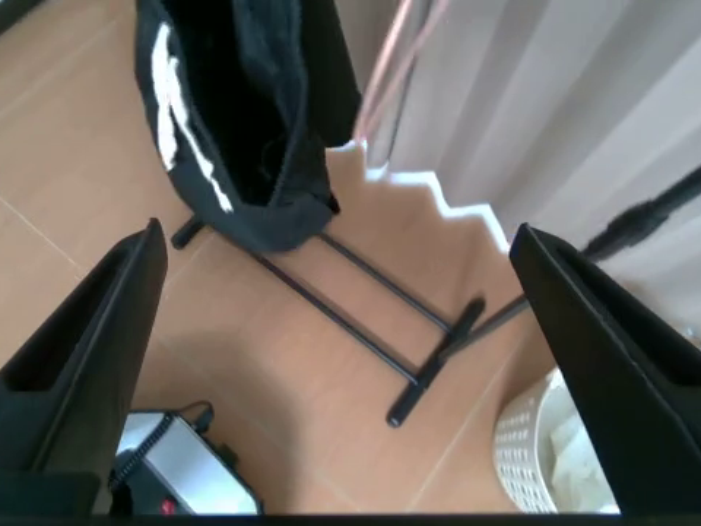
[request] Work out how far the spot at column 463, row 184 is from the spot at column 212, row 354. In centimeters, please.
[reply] 81 centimetres.
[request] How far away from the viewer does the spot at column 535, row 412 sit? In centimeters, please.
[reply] 94 centimetres.
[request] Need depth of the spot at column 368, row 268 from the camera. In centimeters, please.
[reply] 133 centimetres.
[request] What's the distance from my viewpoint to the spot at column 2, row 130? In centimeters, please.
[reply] 140 centimetres.
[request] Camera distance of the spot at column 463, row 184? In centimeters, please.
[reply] 131 centimetres.
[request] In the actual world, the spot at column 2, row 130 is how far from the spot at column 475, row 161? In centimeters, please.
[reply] 143 centimetres.
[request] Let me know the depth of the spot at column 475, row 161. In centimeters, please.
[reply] 120 centimetres.
